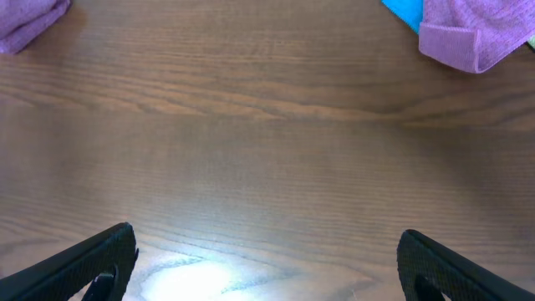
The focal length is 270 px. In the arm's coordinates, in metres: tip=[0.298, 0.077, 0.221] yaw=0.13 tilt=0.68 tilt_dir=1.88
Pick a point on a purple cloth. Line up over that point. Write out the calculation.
Purple cloth: at (474, 30)
Going straight down, the gripper lands at: (293, 226)
Offset right in the image ≈ 0.206 m
Offset up in the image ≈ 0.214 m
Image right, in the arm's axes = (cos(yaw), sin(yaw)) = (cos(0.13), sin(0.13)) = (0.992, 0.130)
Image up, in the arm's axes = (-sin(yaw), cos(yaw)) = (-0.130, 0.992)
Move = offset right · image right + offset up · image up = 0.206 · (0.992, 0.130) + 0.214 · (-0.130, 0.992) = (0.177, 0.239) m
New position = tip + move = (0.298, 0.077) + (0.177, 0.239) = (0.475, 0.316) m
Distance to move = √(0.177² + 0.239²) = 0.297 m
Lined up to begin with (within 0.02 m)? 0.297 ≥ 0.02, so no
